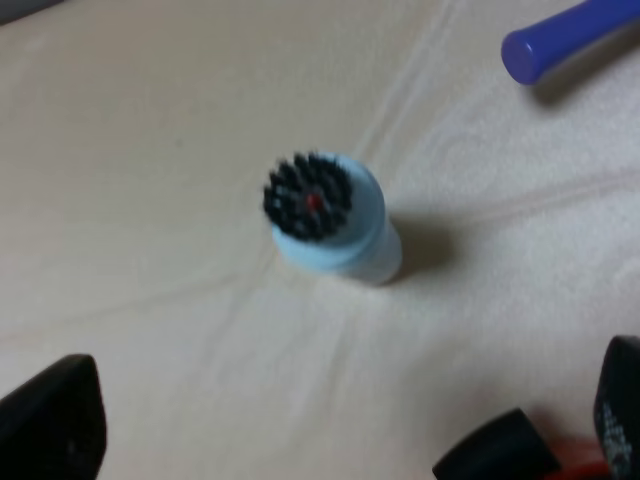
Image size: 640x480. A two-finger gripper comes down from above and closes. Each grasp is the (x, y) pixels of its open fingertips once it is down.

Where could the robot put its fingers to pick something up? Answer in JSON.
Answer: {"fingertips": [[259, 274], [407, 170]]}

